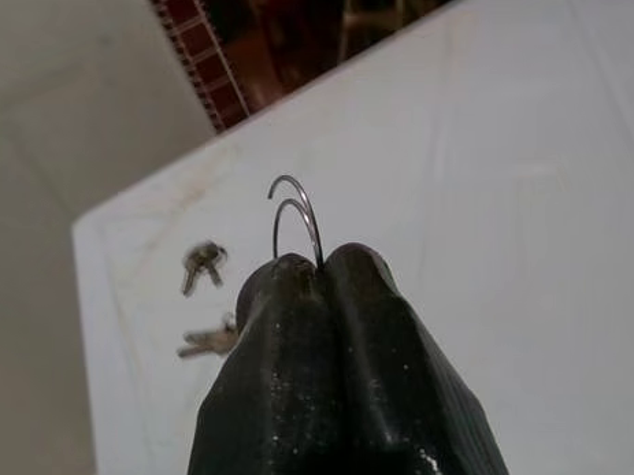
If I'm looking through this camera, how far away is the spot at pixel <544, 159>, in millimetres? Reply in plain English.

The spot at pixel <544, 159> has a depth from the camera of 328 mm.

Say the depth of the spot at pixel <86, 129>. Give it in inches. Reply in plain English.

From the lens, the spot at pixel <86, 129> is about 35.2 in away.

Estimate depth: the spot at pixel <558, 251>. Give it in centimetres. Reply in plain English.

The spot at pixel <558, 251> has a depth from the camera of 26.2 cm.

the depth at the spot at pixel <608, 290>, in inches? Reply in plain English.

The distance between the lens and the spot at pixel <608, 290> is 9.1 in.

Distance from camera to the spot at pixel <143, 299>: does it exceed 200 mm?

Yes.

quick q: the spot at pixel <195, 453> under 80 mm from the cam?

Yes.

